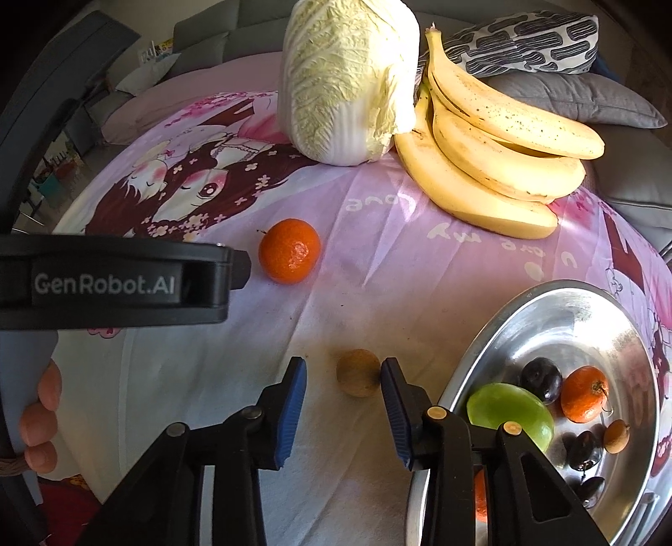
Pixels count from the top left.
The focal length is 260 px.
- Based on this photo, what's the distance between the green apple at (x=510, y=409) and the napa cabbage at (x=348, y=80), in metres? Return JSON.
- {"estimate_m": 0.210}
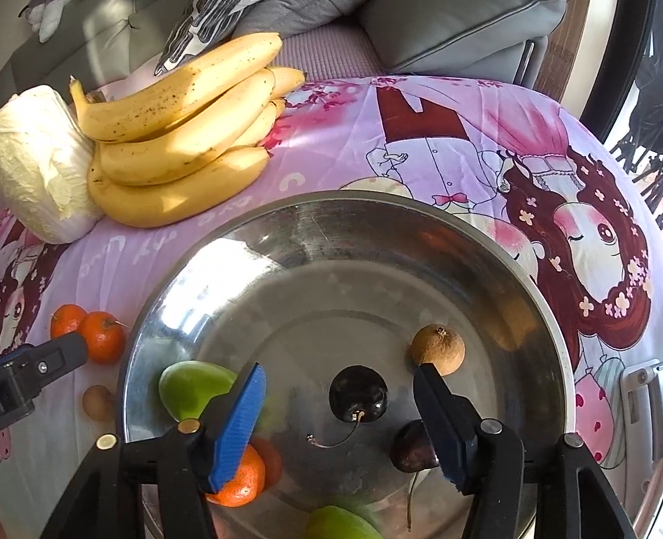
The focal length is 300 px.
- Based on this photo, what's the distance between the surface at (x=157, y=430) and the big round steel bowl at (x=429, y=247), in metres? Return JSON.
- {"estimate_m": 0.185}
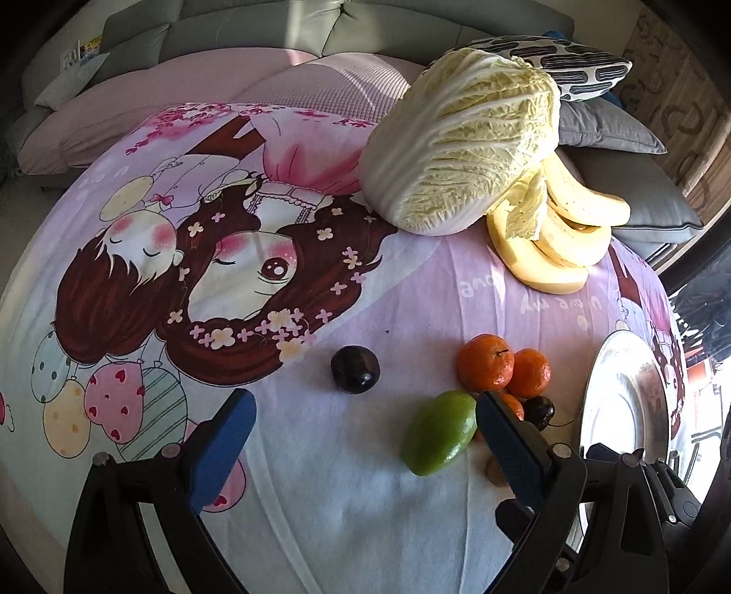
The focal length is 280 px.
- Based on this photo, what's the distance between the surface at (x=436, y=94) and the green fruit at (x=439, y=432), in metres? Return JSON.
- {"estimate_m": 0.193}
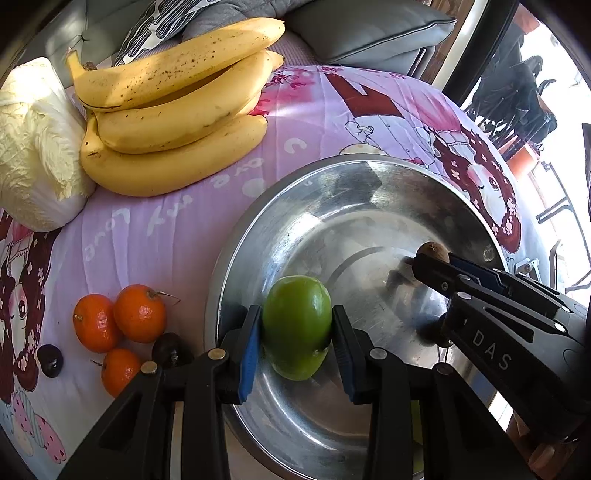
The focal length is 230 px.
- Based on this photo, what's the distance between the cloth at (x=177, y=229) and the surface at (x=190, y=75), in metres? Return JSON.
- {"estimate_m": 0.116}
